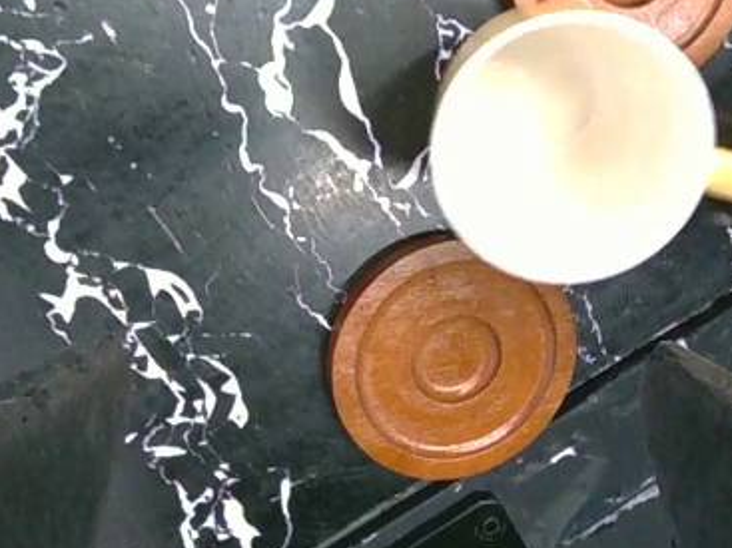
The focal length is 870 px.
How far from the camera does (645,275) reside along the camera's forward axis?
15.32 inches

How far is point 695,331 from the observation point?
410 millimetres

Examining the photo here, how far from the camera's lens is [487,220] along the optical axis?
25.8 cm

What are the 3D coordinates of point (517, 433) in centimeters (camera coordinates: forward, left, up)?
(38.5, -6.8, -7.1)

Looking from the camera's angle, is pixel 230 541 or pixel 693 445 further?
pixel 230 541

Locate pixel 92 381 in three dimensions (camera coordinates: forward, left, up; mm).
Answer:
(132, 41, -16)

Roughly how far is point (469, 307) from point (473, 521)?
0.113m

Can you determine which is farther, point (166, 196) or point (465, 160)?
point (166, 196)

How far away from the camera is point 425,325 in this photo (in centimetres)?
36.2

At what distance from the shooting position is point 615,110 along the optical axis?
9.70 inches

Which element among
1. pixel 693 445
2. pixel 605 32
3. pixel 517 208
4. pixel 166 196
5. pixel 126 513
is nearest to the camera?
pixel 693 445

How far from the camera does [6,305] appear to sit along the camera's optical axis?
0.332m

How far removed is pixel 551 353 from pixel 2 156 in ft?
0.772

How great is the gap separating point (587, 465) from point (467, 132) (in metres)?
0.226

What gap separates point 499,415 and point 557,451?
48mm

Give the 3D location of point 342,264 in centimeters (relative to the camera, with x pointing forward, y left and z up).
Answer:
(35.7, 0.9, 0.4)

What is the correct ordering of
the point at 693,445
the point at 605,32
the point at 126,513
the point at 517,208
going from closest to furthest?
the point at 693,445
the point at 605,32
the point at 517,208
the point at 126,513

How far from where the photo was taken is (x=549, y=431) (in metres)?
0.406

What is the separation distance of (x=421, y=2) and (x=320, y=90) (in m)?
0.053

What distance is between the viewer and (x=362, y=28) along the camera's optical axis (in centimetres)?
33.1

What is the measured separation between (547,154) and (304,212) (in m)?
0.120

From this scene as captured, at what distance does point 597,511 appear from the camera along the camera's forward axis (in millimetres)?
424

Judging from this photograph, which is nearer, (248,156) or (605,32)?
(605,32)
